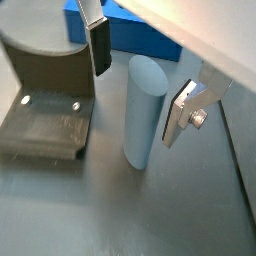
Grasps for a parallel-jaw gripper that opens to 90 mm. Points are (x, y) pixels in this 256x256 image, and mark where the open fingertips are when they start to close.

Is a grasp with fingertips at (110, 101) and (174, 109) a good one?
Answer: Yes

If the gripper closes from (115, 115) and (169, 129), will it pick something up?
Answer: Yes

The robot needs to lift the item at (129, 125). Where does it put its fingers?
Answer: [[114, 98], [171, 114]]

